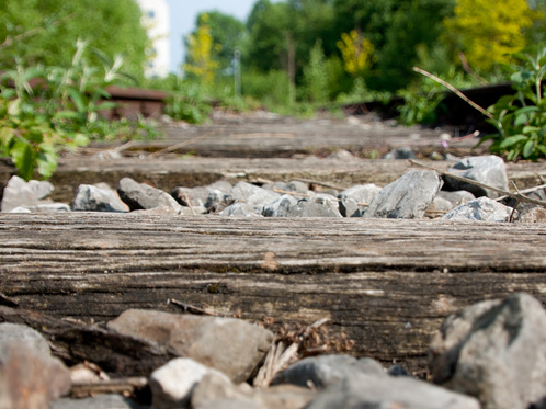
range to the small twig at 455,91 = 0.86 meters.
